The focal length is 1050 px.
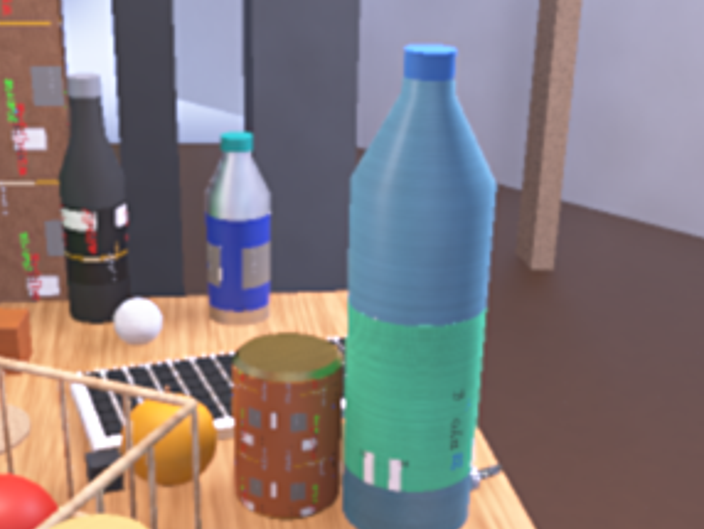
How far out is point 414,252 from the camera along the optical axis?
61.3 cm

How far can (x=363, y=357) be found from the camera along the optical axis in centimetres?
65.2

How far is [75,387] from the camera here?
2.791 feet

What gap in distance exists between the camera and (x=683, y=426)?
8.381 feet

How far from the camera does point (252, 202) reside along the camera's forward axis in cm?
97.8

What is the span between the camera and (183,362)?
893 mm

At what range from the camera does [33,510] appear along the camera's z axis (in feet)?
1.96

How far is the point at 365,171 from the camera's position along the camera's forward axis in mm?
625

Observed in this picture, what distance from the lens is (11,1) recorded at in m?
1.82
